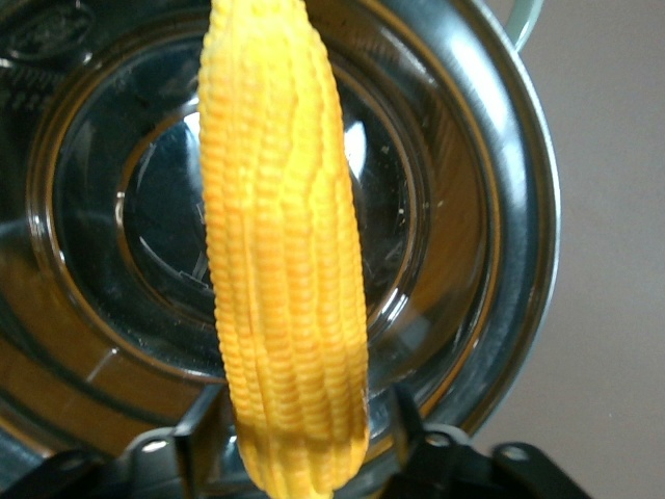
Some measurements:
(1) Tell me by how much pixel <486, 251> is farther from the camera than the corn near <283, 251>.
Solution: It's 0.042 m deeper.
(2) Let me know the depth of pixel <361, 345>.
Solution: Looks like 0.138 m.
(3) From this vantage point, how far off is pixel <435, 57>?
Solution: It's roughly 0.136 m from the lens.
(4) Determine whether pixel <186, 74> is positioned farther from the camera than pixel <345, 392>. Reply YES or NO.
Solution: YES
(5) Tell me the distance from the camera to pixel <418, 34>.
Solution: 0.134 m or so.
